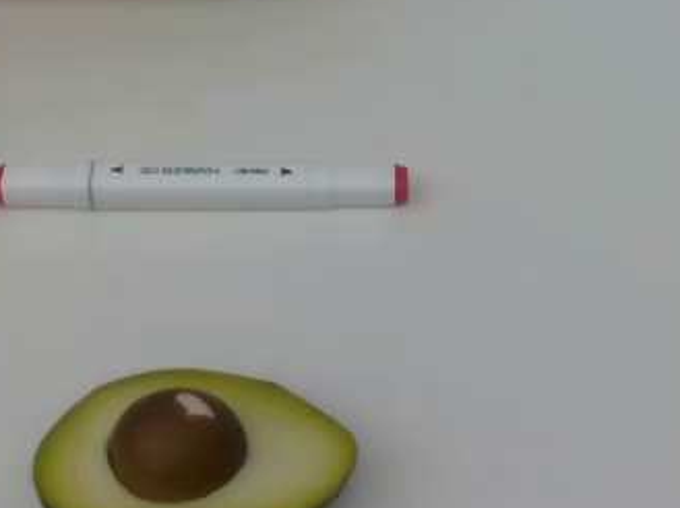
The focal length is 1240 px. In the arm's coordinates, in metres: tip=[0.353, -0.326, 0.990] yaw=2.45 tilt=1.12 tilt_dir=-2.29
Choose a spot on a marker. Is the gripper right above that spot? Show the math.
Marker: pixel (201, 184)
Spot straight below the gripper: below the image
Gap right in the image ≈ -0.061 m
Gap up in the image ≈ 0.217 m
Image right, in the arm's axes = (cos(yaw), sin(yaw)) = (cos(2.45), sin(2.45)) = (-0.770, 0.638)
Image up, in the arm's axes = (-sin(yaw), cos(yaw)) = (-0.638, -0.770)
Move = gap right * image right + gap up * image up = -0.061 * (-0.770, 0.638) + 0.217 * (-0.638, -0.770) = (-0.091, -0.206) m
Target = tip + move = (0.353, -0.326) + (-0.091, -0.206) = (0.262, -0.532) m
Length of the move = sqrt((-0.091)^2 + (-0.206)^2) = 0.225 m
Lined up (within 0.02 m)? 0.225 >= 0.02, so no
